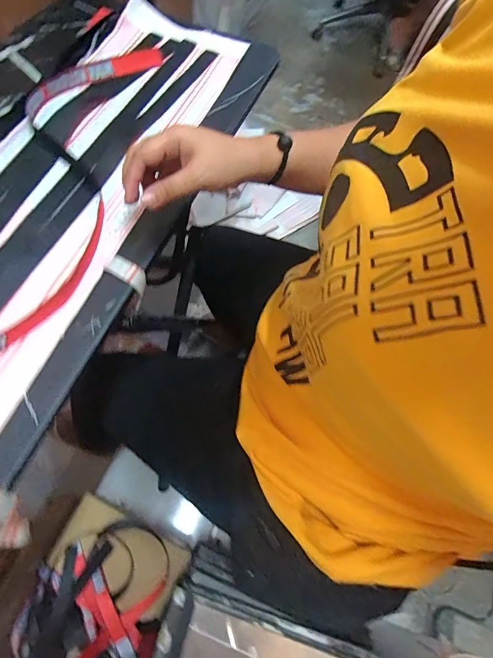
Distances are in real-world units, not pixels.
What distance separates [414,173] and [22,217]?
39.6 centimetres

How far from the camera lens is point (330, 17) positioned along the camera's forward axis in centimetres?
189.3

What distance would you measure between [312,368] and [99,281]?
24.4 centimetres

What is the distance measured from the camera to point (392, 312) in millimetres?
183

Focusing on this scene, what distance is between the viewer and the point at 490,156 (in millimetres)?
174

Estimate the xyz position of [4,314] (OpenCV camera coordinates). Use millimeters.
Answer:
(-233, -15, 345)

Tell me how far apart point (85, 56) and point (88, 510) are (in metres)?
0.797

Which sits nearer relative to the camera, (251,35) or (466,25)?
(466,25)

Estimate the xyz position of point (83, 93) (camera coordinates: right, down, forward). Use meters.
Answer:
(-0.231, -0.336, 0.489)

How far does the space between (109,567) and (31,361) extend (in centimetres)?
54.0

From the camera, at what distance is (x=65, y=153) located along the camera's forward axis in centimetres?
44.2

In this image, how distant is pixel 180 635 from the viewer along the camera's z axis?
617 millimetres

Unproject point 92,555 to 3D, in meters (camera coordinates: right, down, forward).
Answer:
(-0.277, 0.400, 0.688)

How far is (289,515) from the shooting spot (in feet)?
1.045

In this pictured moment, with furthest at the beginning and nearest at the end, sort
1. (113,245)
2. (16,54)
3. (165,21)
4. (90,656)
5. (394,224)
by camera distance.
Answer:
1. (90,656)
2. (165,21)
3. (16,54)
4. (113,245)
5. (394,224)

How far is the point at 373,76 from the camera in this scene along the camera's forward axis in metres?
1.727

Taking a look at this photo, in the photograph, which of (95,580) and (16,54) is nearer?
(16,54)

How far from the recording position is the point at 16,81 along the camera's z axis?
502mm

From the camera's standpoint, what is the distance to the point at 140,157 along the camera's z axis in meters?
0.322

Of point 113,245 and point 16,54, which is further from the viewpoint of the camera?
point 16,54

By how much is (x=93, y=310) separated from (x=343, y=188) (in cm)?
26.0

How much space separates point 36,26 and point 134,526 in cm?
87.0

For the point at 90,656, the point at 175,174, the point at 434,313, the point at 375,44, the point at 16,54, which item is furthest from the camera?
the point at 375,44
